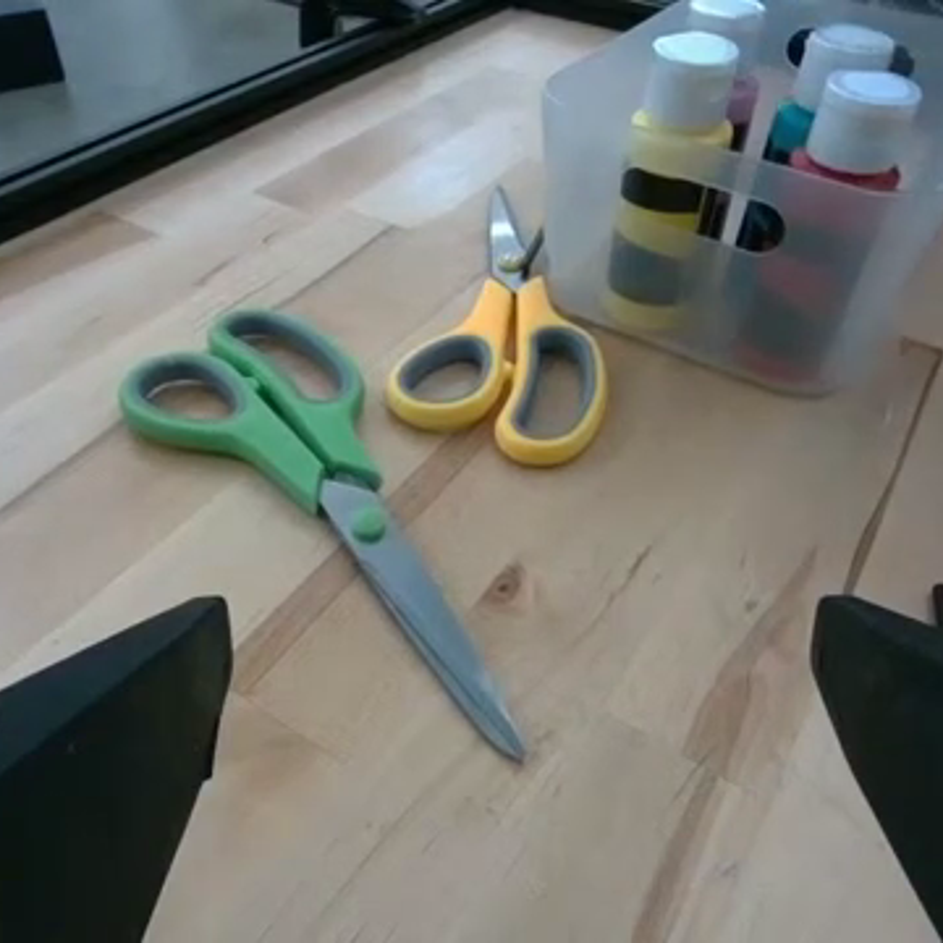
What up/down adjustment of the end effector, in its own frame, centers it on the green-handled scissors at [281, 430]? Down by 0.024 m
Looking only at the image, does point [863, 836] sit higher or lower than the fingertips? Lower
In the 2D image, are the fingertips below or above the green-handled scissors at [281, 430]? Below
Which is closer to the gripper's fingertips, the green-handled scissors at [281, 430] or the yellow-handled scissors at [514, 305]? The green-handled scissors
